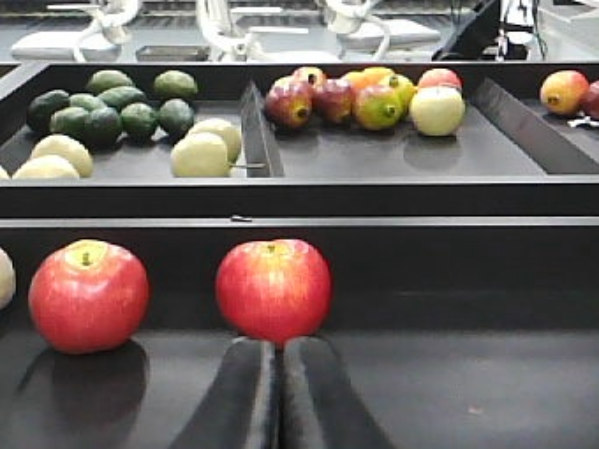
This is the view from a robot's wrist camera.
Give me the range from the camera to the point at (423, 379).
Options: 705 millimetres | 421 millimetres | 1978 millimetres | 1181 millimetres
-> 705 millimetres
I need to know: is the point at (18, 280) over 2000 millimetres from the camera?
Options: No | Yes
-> No
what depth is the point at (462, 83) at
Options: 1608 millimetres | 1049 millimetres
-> 1608 millimetres
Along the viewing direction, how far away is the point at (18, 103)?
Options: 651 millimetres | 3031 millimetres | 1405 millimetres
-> 1405 millimetres
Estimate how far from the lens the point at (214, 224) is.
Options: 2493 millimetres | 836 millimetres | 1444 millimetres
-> 836 millimetres
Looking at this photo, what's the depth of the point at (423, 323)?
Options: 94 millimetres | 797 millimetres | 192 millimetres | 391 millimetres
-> 797 millimetres
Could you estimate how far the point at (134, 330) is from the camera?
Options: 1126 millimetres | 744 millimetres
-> 744 millimetres
